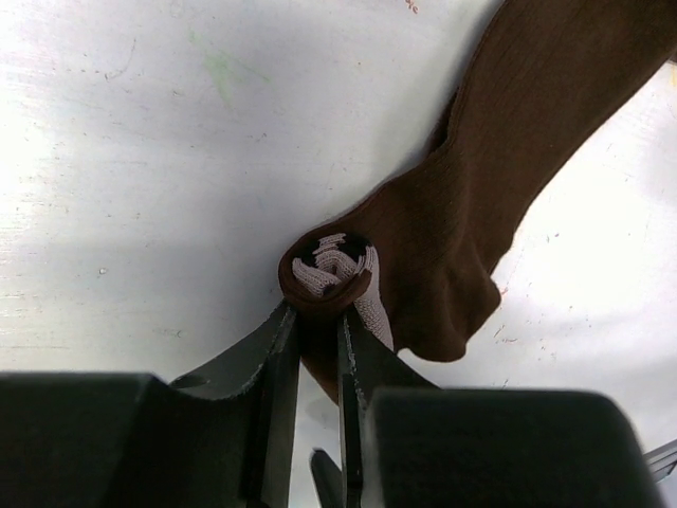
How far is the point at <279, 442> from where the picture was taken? 9.1 centimetres.
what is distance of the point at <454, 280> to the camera 18.4 centimetres.
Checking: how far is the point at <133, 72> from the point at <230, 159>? 3.3 centimetres.
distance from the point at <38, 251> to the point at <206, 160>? 5.2 centimetres.
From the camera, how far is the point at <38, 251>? 11.2 centimetres.
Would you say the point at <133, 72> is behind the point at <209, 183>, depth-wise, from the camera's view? No.
